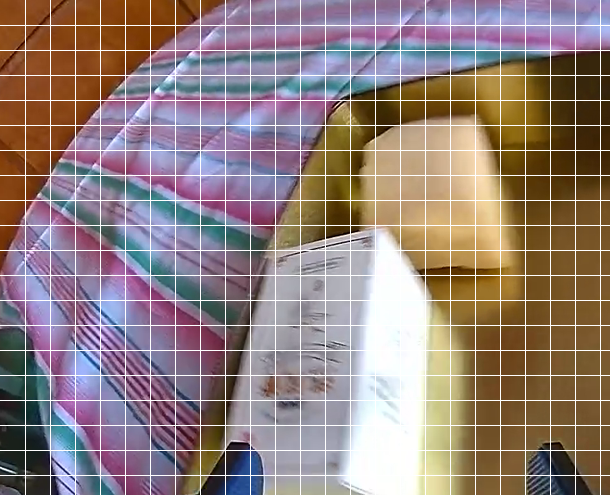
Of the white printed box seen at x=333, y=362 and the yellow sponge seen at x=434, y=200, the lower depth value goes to the white printed box.
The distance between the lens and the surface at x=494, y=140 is 24.7 centimeters.
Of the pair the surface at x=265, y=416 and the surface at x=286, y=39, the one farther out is the surface at x=286, y=39.
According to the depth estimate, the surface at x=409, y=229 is 20.9 centimeters from the camera.
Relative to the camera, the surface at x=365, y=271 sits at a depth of 18.0 centimeters.
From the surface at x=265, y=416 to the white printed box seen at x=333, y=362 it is 3.0 centimeters.
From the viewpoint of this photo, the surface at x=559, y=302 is 18.5 centimeters away.
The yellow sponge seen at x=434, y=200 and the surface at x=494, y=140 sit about 7.0 centimeters from each other.
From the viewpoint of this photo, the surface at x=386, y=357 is 17.4 centimeters away.
